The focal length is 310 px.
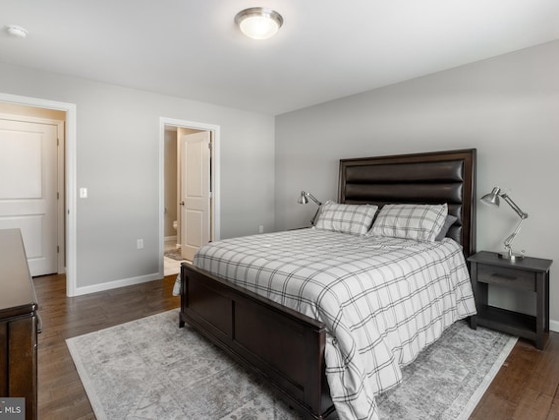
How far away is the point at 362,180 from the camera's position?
3862 millimetres

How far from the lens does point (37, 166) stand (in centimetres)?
399

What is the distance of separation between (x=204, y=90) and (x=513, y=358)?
13.1ft

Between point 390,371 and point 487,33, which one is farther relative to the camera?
point 487,33

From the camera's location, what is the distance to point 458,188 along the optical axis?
3.08m

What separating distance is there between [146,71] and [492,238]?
385 cm

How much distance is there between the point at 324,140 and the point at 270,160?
1.16 metres

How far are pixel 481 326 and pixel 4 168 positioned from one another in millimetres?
5495

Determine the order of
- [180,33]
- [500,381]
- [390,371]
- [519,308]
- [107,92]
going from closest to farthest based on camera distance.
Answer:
[390,371]
[500,381]
[180,33]
[519,308]
[107,92]

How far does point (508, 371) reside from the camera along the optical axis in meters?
2.13

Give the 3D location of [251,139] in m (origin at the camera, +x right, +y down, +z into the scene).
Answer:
(-0.46, -1.16, 5.06)

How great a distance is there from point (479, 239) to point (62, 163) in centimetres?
512

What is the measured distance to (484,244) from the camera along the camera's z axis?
307 centimetres

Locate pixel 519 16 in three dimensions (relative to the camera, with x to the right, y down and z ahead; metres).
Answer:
(1.73, -1.40, 2.29)

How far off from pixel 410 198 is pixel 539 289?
1358mm

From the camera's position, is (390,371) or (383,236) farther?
(383,236)

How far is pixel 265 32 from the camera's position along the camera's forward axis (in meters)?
2.26

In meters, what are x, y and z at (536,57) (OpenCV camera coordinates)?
(2.25, -1.33, 2.77)

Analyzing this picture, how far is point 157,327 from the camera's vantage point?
2691mm

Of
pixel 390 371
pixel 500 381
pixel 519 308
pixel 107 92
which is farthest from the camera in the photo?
pixel 107 92

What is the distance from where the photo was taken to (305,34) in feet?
8.13

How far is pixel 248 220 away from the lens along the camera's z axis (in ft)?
16.7
